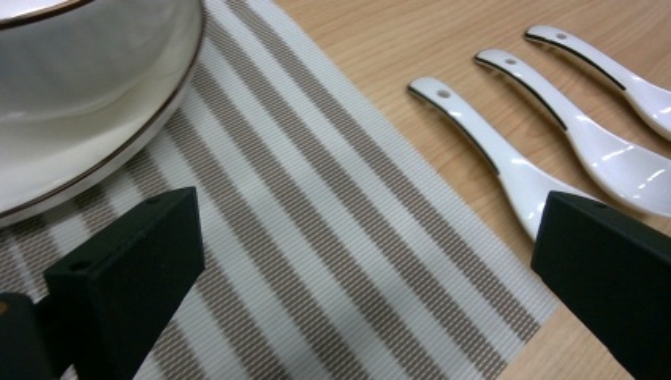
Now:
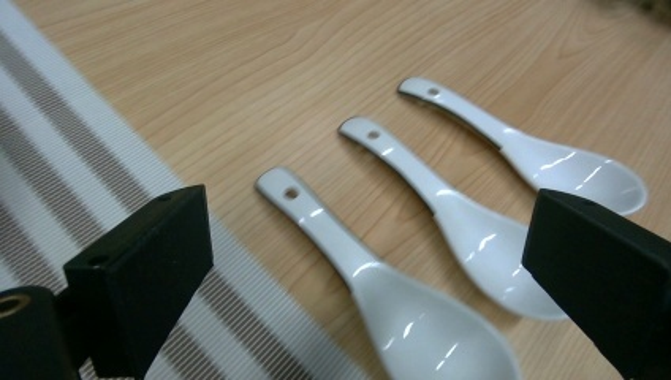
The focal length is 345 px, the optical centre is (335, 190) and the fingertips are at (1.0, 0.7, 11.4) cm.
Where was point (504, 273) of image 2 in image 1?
[630, 183]
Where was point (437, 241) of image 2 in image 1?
[565, 155]
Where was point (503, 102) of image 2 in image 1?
[623, 57]
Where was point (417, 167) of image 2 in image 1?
[551, 91]
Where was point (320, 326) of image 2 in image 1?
[465, 202]
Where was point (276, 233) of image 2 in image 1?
[424, 127]
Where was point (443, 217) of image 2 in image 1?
[574, 134]
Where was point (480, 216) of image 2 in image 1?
[607, 138]
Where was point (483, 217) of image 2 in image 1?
[610, 140]
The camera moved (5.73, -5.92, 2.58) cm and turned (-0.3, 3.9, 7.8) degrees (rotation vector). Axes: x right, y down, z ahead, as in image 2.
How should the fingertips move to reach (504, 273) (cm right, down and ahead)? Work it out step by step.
Same point in image 1: (630, 183)
Lens distortion: small
Without the rotation = (630, 183) rotated by (0.3, -3.9, -7.8) degrees = (588, 145)
Shift in y = 145 - 273 = -128 px
Pixels from centre = 145 - 190 = -45 px
Depth = (focal length * move down - pixels from centre * move ahead) / shift = (345 * (-5.92) - (-45) * 2.58) / (-128) = (-2042.4 - (-116.1)) / (-128) = -1926.3 / (-128) = 15.0 cm
Right of the camera = (x - centre x) * depth / focal length = (504 - 335) * 15.0 / 345 = 7.3 cm
Down from the camera = (y - centre y) * depth / focal length = (273 - 190) * 15.0 / 345 = 3.6 cm
Offset = (right, down, depth) - fingertips = (7.3, 3.6, 15.0) - (1.0, 0.7, 11.4) = (6.3, 2.9, 3.6) cm
Would closing now pinch that exact spot? no
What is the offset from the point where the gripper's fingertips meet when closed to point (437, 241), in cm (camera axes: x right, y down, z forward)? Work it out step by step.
Same point in image 1: (565, 155)
Lens distortion: small
Without the rotation = (565, 155) rotated by (0.3, -3.9, -7.8) degrees = (526, 127)
Shift in y = 127 - 241 = -114 px
Pixels from centre = 127 - 190 = -63 px
Depth = (focal length * move down - pixels from centre * move ahead) / shift = (345 * (-5.92) - (-63) * 2.58) / (-114) = (-2042.4 - (-162.54)) / (-114) = -1879.86 / (-114) = 16.5 cm
Right of the camera = (x - centre x) * depth / focal length = (437 - 335) * 16.5 / 345 = 4.9 cm
Down from the camera = (y - centre y) * depth / focal length = (241 - 190) * 16.5 / 345 = 2.4 cm
Offset = (right, down, depth) - fingertips = (4.9, 2.4, 16.5) - (1.0, 0.7, 11.4) = (3.9, 1.7, 5.1) cm
Would closing now pinch that exact spot? no
